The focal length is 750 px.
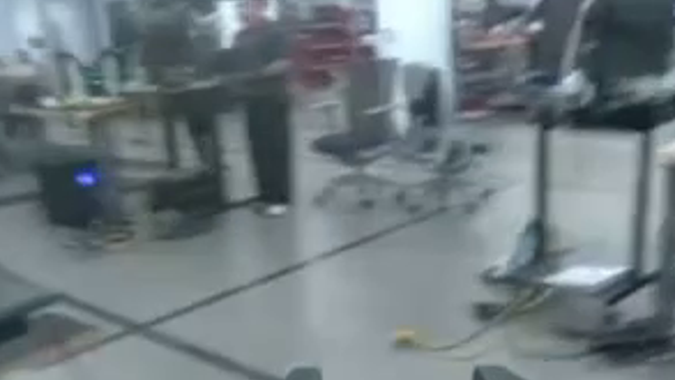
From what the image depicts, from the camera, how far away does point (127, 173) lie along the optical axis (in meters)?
5.376

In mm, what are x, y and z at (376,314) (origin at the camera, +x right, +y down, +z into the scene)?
(191, 621, 3661)

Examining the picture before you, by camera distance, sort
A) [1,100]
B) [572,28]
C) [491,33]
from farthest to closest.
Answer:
[1,100]
[491,33]
[572,28]

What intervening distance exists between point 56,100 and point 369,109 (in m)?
2.294

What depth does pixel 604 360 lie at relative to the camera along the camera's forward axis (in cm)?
298.4

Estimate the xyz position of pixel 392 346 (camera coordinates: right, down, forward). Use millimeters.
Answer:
(245, 706, 3297)

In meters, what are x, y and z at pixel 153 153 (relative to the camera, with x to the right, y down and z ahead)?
(-1.343, -0.256, 5.446)

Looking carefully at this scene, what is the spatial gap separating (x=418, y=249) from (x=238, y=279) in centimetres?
111.5

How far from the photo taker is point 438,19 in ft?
17.350

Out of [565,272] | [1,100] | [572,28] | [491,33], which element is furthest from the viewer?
[1,100]

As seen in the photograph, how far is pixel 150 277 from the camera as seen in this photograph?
4423 mm

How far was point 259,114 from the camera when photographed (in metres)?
5.397

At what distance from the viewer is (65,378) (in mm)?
3167

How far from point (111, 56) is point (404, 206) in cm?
238.4

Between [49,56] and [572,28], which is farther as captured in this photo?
[49,56]

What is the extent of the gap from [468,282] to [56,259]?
2.693 m

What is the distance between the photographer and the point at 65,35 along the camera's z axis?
17.935 ft

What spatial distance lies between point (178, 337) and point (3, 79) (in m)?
2.942

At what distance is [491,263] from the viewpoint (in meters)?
4.236

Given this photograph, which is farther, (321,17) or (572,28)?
(321,17)

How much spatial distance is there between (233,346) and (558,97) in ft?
5.962

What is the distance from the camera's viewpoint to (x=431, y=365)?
3092 millimetres

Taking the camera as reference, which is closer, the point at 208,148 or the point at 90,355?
the point at 90,355
